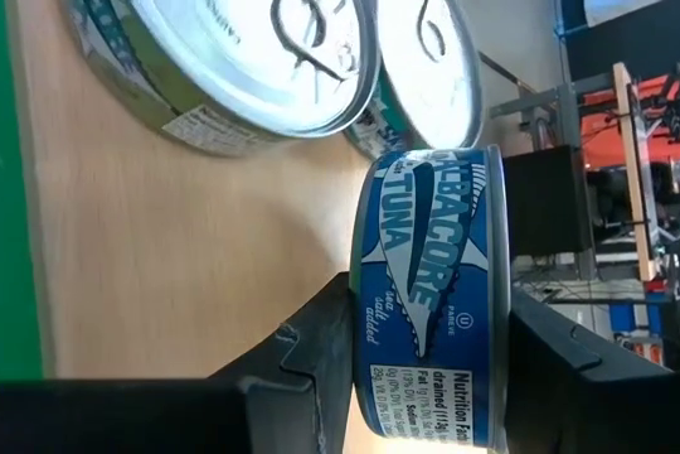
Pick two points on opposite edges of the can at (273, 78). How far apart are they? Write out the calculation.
Physical size: about 7.8 cm
Edge pixels: (101, 78), (375, 78)
Apparent size = 375 - 101 = 274 px
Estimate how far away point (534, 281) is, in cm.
263.8
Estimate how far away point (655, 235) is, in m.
2.390
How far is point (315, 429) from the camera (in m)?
0.061
